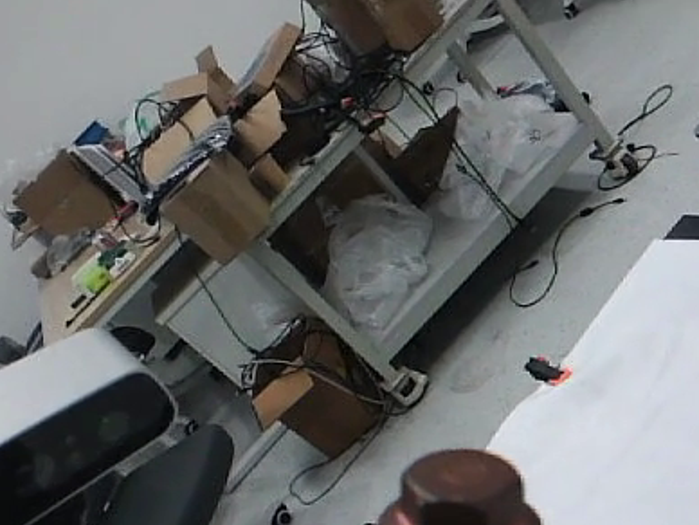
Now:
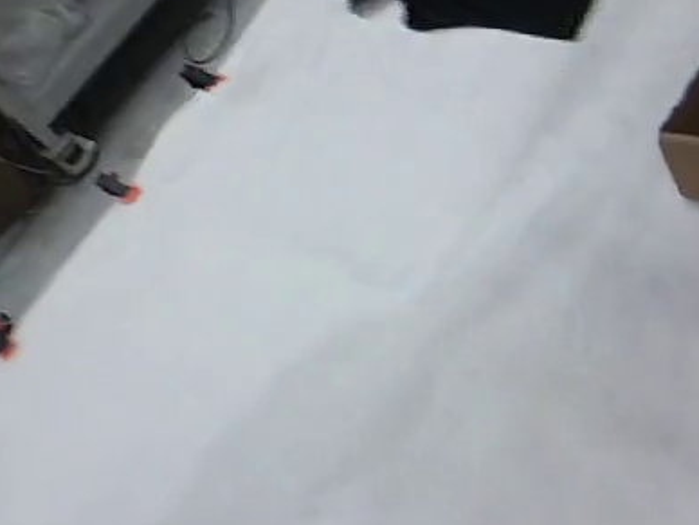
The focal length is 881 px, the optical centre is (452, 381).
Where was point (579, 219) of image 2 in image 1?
out of view
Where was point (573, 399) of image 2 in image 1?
out of view
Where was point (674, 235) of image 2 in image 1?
out of view
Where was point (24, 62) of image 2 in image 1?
[375, 307]
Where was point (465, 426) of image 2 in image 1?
out of view
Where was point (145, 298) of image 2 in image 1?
out of view
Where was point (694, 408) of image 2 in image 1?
out of view
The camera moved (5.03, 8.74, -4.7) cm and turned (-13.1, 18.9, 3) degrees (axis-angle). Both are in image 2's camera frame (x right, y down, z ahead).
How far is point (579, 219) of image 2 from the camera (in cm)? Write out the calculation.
Match in image 1: out of view, so can't triangulate
Depth by eye ≈ 53.2 cm
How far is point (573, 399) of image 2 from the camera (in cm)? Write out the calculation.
Match in image 1: out of view, so can't triangulate
Depth by eye ≈ 47.4 cm
